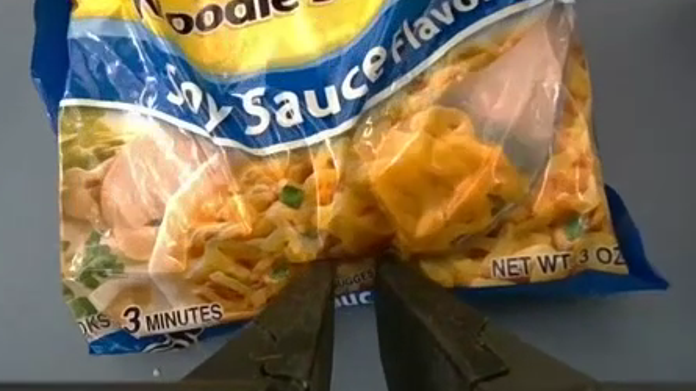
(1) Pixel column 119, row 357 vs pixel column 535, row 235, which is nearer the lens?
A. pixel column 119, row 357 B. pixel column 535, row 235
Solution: B
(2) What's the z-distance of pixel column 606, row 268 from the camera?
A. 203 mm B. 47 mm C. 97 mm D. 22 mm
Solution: C
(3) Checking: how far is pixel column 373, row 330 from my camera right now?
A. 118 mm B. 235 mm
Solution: A
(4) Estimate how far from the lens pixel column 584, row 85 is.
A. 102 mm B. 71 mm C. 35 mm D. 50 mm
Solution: A
